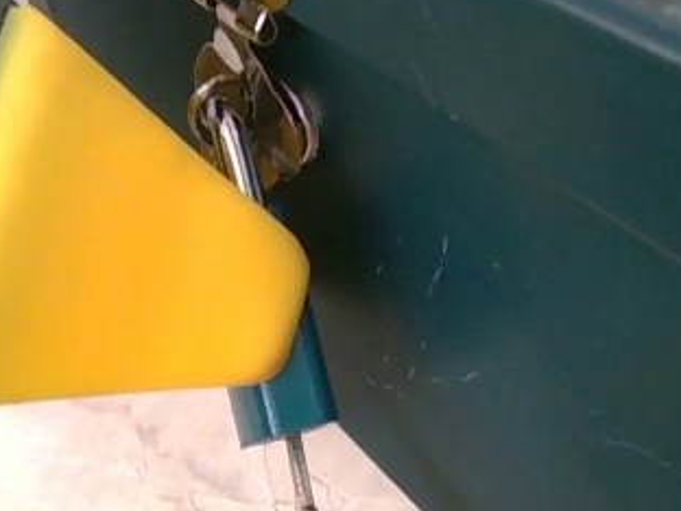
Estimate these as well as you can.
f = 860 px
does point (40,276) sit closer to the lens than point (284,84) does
Yes
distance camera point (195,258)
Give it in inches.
3.4 in
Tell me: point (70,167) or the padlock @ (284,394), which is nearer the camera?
Point (70,167)
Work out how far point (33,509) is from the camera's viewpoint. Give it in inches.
8.3 in
